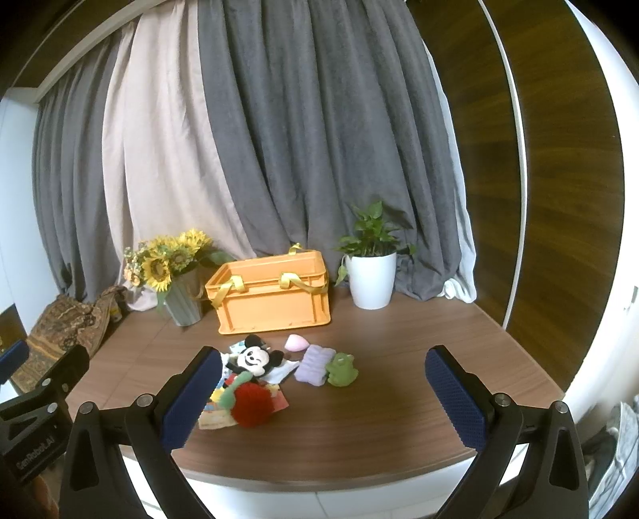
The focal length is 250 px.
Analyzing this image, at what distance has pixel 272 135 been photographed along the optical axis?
589 millimetres

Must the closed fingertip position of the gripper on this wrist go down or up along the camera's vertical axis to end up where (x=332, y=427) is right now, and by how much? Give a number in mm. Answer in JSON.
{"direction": "down", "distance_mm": 198}

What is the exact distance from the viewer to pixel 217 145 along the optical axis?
0.644m

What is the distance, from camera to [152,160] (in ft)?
1.869

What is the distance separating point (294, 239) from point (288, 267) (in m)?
0.099

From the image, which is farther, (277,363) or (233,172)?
(233,172)

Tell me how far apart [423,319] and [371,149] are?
0.460 metres

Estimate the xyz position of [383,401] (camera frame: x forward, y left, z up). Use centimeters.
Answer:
(36.3, -10.0, -21.0)

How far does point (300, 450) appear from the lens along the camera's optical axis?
28.8 cm

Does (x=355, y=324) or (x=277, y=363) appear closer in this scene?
(x=277, y=363)

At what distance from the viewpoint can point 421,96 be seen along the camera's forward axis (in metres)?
0.465

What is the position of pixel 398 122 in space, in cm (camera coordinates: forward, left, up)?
(52.2, -19.2, 38.8)

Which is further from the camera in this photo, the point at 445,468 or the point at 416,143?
the point at 416,143

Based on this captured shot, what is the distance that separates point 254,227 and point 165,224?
29.5 centimetres

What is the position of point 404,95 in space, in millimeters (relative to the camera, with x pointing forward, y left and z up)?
(466, -199, 442)

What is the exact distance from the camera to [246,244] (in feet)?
2.570

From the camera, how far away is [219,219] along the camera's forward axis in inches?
26.97

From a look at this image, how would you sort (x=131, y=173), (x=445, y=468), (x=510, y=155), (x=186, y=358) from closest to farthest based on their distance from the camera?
(x=445, y=468), (x=510, y=155), (x=186, y=358), (x=131, y=173)

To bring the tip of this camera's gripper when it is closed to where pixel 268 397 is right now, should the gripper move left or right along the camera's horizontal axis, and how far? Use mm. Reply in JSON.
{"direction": "left", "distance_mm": 87}

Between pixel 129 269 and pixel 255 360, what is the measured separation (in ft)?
1.384

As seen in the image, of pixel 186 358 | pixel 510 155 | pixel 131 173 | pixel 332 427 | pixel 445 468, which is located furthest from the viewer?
pixel 131 173

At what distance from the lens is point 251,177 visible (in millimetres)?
629

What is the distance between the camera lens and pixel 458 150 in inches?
21.44

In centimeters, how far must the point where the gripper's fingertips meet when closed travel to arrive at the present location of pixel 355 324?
47.6

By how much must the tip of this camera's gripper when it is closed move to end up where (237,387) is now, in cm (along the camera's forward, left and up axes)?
(20.8, 13.4, -13.8)

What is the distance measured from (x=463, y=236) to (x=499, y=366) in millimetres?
368

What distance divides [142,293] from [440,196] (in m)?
1.063
